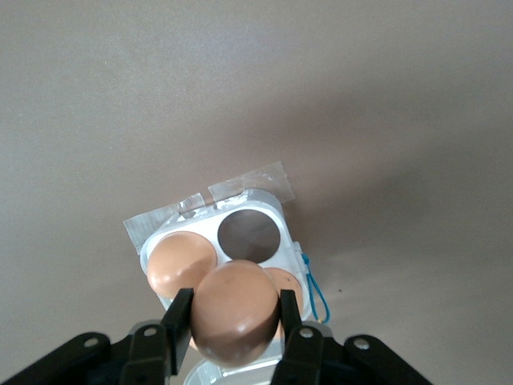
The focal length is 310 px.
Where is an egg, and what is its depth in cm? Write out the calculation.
Pixel: (234, 310)
Edge pixels: (234, 261), (234, 366)
Size in the image = 366 - 261 = 105 px
Physical size ~ 4.6 cm
Depth = focal length * physical size / size in the image = 310 * 4.6 / 105 = 13.6 cm
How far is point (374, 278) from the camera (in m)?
0.247
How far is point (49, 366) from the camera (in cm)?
9.7
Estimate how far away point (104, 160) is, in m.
0.225
